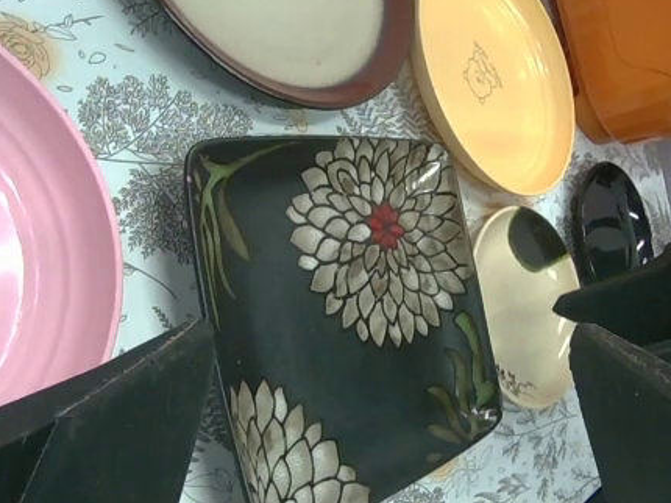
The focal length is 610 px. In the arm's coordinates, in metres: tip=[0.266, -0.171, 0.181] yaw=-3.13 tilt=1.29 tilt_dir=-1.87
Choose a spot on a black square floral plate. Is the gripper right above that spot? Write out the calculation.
Black square floral plate: at (347, 335)
Spot straight below the gripper: (116, 376)
Offset right in the picture ≈ 0.118 m
Offset up in the picture ≈ 0.031 m
Picture right, in the arm's axes = (cos(yaw), sin(yaw)) = (cos(-3.13), sin(-3.13)) = (-1.000, -0.012)
Picture up, in the arm's axes = (-sin(yaw), cos(yaw)) = (0.012, -1.000)
Move = offset right · picture right + offset up · picture up = 0.118 · (-1.000, -0.012) + 0.031 · (0.012, -1.000) = (-0.118, -0.032) m
New position = tip + move = (0.266, -0.171) + (-0.118, -0.032) = (0.148, -0.203) m
Distance to move = √((-0.118)² + (-0.032)²) = 0.122 m
Lined up (within 0.02 m)? 0.122 ≥ 0.02, so no
